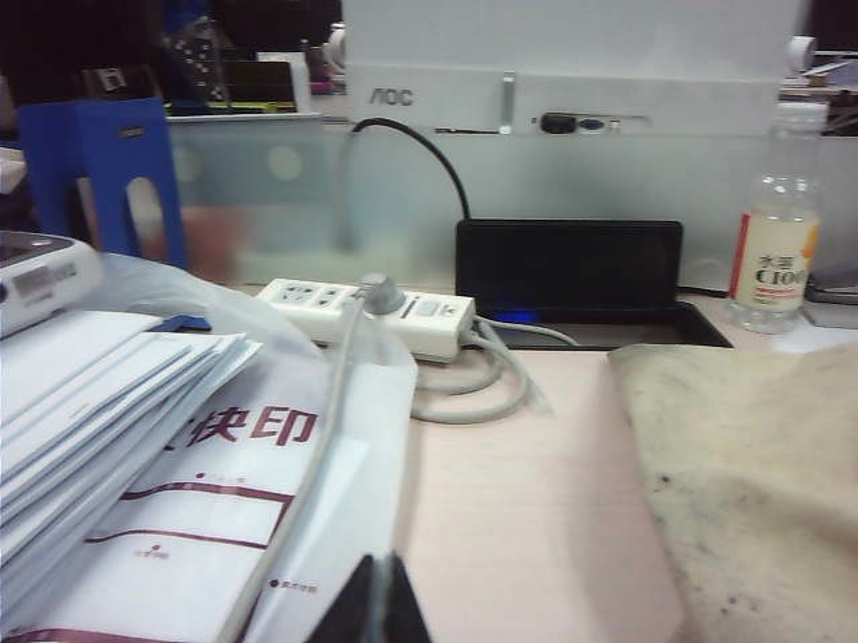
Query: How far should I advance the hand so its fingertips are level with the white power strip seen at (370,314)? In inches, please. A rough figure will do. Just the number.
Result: 16
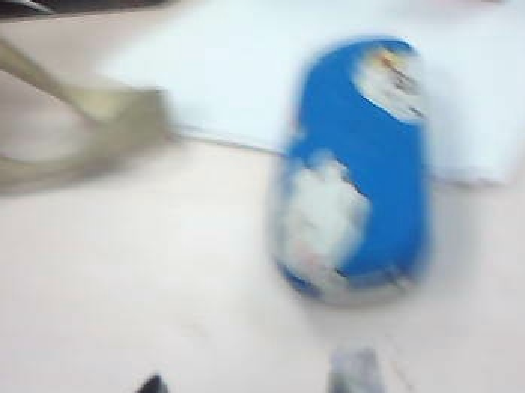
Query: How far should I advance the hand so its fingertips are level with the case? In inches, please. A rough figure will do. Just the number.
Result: 6
